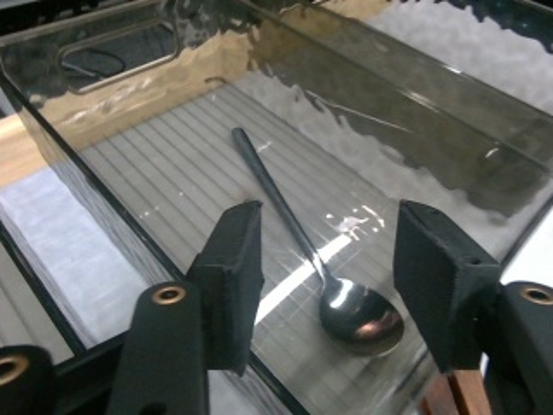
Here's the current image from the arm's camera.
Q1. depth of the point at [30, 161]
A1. Somewhere near 25.0 centimetres.

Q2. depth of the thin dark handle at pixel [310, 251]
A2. Somewhere near 21.9 centimetres.

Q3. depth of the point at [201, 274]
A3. Somewhere near 7.3 centimetres.

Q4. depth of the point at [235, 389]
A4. Somewhere near 17.2 centimetres.

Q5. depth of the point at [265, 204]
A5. Somewhere near 24.0 centimetres.

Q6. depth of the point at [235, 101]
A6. Somewhere near 30.5 centimetres.

